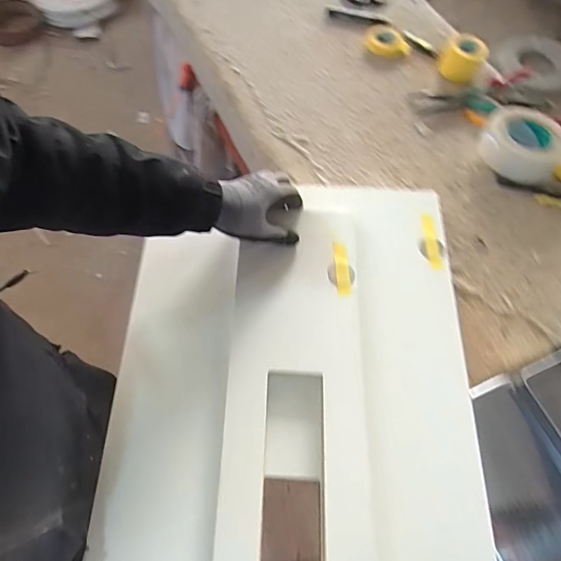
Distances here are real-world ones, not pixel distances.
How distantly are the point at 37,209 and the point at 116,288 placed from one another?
1200mm

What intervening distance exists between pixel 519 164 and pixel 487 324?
0.917ft

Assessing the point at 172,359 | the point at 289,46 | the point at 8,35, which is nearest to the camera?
the point at 172,359

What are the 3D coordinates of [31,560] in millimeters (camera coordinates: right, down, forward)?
(-183, 205, 308)

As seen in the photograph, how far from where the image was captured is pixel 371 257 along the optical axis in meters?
0.594

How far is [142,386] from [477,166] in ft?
2.009

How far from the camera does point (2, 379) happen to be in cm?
25.7

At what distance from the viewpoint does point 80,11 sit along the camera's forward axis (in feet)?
6.472

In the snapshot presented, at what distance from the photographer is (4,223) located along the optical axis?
1.358 feet

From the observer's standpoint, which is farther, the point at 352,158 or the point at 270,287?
the point at 352,158

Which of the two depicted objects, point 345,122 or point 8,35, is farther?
point 8,35

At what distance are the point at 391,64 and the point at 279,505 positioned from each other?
121.3 cm

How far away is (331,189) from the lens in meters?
0.652

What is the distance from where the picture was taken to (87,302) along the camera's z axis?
5.008 feet

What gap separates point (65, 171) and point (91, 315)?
4.024 feet

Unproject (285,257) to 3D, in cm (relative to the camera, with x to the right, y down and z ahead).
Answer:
(0.5, -3.0, 56.6)

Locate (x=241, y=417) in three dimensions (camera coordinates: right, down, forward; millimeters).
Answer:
(-49, 165, 518)

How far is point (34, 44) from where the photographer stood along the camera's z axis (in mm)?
1925

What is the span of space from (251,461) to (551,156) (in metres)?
0.630

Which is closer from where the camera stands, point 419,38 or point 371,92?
point 371,92

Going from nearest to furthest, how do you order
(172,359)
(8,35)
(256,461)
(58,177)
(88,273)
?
(58,177) → (256,461) → (172,359) → (88,273) → (8,35)

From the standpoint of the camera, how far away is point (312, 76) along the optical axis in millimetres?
768

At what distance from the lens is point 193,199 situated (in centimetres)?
48.2
